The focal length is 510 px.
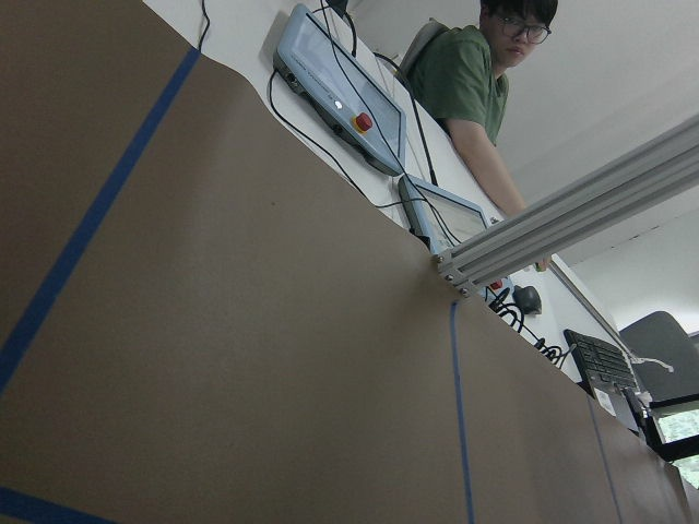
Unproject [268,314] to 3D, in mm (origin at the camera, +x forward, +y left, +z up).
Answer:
(402, 65, -40)

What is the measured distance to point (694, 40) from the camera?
2271 mm

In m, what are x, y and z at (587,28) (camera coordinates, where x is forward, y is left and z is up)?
(2.254, -1.055, 1.052)

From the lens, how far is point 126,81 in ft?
1.249

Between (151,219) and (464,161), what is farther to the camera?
(464,161)

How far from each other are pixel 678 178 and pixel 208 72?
467mm

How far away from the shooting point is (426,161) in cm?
111.1

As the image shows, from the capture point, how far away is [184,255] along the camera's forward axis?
0.357 metres

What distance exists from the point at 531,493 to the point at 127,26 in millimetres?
649

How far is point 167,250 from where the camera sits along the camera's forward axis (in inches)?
13.66

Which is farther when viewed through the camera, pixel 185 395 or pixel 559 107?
pixel 559 107

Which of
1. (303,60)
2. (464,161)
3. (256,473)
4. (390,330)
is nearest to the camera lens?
(256,473)

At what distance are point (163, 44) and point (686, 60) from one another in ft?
8.779

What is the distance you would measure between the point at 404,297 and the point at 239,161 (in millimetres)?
243

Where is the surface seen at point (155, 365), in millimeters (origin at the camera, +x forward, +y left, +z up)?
(303, 116, -60)

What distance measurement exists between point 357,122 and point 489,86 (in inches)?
25.90

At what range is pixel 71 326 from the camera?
0.273 meters

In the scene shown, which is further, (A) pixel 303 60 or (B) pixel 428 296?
(A) pixel 303 60

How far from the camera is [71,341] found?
27.0cm

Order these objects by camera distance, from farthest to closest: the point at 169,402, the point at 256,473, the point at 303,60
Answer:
the point at 303,60 > the point at 256,473 > the point at 169,402

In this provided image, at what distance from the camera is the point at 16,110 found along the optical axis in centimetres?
29.9

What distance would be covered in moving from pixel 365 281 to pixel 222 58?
15.58 inches

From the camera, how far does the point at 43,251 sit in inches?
10.91
